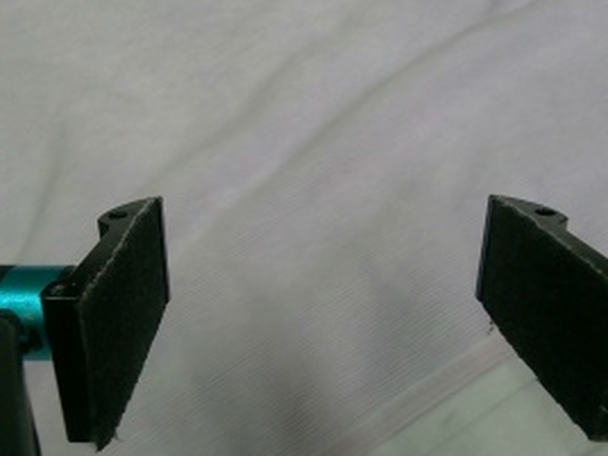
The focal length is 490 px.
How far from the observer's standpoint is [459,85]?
0.630 feet

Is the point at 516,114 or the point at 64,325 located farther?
the point at 516,114

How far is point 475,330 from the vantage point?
0.473 feet

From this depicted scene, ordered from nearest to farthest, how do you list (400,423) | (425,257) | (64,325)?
(64,325)
(400,423)
(425,257)

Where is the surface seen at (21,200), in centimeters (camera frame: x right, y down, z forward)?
(-10.6, -1.0, 17.7)

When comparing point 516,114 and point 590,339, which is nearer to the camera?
point 590,339

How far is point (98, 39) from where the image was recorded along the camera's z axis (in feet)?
0.733

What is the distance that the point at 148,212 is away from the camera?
0.301ft

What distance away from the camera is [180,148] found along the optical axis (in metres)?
0.183

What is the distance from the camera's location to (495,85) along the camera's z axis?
191 millimetres

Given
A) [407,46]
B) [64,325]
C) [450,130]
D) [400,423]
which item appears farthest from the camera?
[407,46]

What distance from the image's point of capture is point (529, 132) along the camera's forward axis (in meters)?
0.179

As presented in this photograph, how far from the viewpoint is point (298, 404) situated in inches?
5.35

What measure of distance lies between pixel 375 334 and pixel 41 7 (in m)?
0.235

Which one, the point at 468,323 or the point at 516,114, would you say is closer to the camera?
the point at 468,323

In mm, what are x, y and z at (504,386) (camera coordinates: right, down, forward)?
(53, 42, 136)

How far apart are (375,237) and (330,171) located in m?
0.030

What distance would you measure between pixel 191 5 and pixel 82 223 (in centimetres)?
12.2

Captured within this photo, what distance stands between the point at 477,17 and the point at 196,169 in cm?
13.6

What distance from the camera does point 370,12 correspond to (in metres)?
0.216

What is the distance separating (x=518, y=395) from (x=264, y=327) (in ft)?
0.232

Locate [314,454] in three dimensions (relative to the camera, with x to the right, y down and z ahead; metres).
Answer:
(0.002, 0.058, 0.129)

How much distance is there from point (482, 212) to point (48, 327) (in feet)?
0.444
